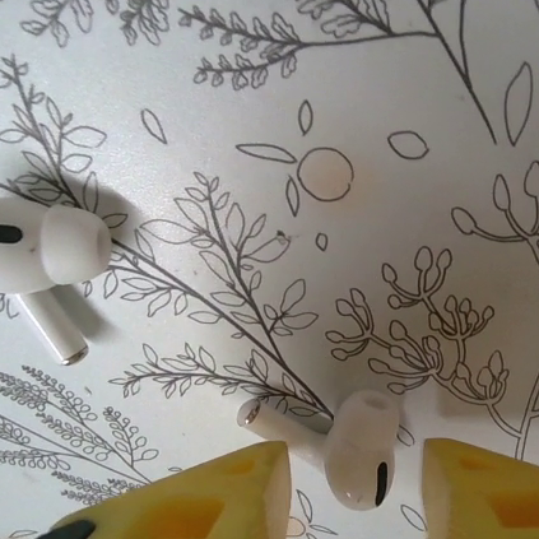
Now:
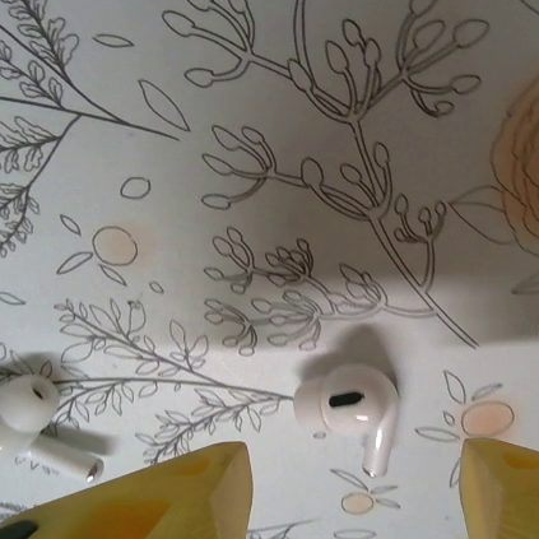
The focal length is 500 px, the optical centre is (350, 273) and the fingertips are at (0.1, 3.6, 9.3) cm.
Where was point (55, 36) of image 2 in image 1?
out of view
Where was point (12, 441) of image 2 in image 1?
[19, 278]
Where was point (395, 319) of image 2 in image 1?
[487, 419]
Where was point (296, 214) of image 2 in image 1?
[511, 286]
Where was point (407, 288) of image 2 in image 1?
[521, 405]
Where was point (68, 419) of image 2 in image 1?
[84, 281]
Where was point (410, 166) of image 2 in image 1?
out of view
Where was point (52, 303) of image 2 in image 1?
[195, 168]
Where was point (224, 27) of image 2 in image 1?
out of view
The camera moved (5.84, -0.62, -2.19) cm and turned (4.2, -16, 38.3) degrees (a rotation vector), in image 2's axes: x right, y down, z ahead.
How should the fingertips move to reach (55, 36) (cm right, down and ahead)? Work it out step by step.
Match in image 1: out of view, so can't triangulate
Estimated depth ≈ 8.6 cm
Right of the camera = (x - centre x) · depth / focal length = (55 - 350) · 8.6 / 500 = -5.1 cm
Down from the camera = (y - centre y) · depth / focal length = (36 - 273) · 8.6 / 500 = -4.1 cm
From the fingertips = (right, down, depth) - fingertips = (-5.1, -4.1, 8.6) - (0.1, 3.6, 9.3) = (-5.2, -7.7, -0.7) cm
Between the fingers? no
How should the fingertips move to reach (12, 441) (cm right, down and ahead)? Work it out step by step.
Match in image 1: (19, 278)
Lens distortion: small
Corrected for the turn = (19, 278) rotated by (-4.2, 16, -38.3) degrees = (255, 451)
Shift in x = 255 - 12 = 243 px
Pixels from centre = 255 - 350 = -95 px
Depth = (focal length · move right - pixels from centre · move ahead) / shift = (500 · 5.84 - (-95) · (-2.19)) / 243 = (2920 - 208.05) / 243 = 2711.95 / 243 = 11.2 cm
Right of the camera = (x - centre x) · depth / focal length = (12 - 350) · 11.2 / 500 = -7.6 cm
Down from the camera = (y - centre y) · depth / focal length = (441 - 273) · 11.2 / 500 = 3.8 cm
From the fingertips = (right, down, depth) - fingertips = (-7.6, 3.8, 11.2) - (0.1, 3.6, 9.3) = (-7.7, 0.2, 1.9) cm
Between the fingers? no
